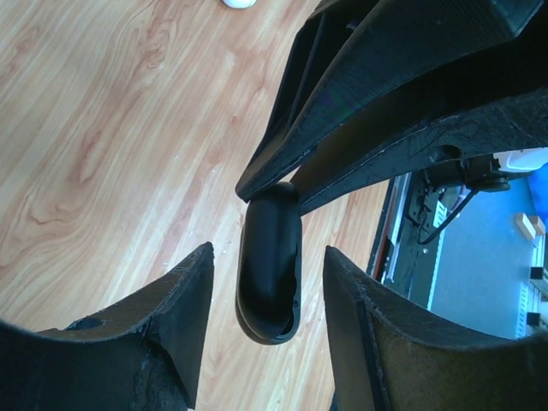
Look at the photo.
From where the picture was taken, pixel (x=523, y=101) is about 8.7 centimeters away.
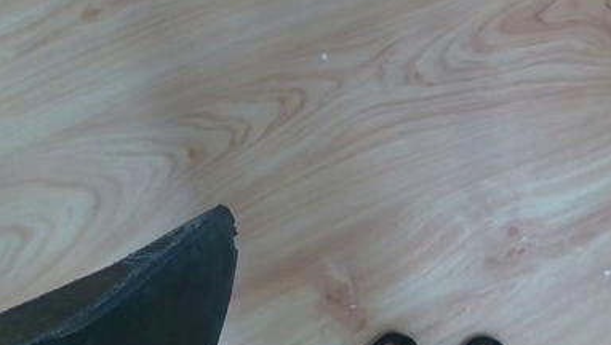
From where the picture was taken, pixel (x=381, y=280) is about 33.7 centimeters away.
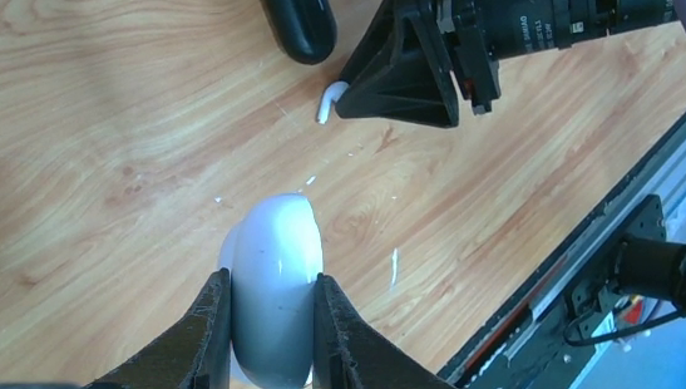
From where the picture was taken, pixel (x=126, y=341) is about 29.7 centimeters away.
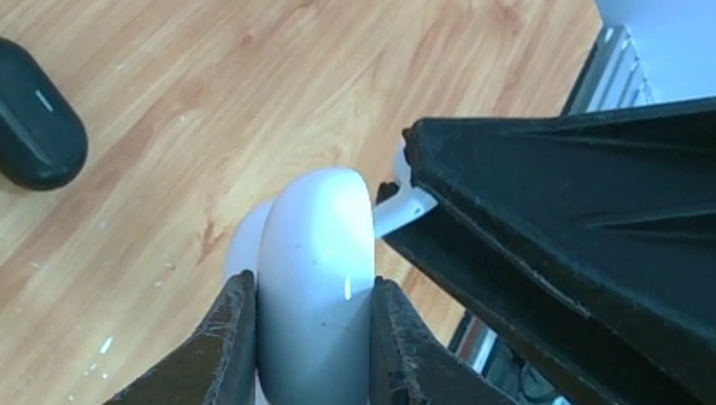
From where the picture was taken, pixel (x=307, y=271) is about 13.3 centimeters away.
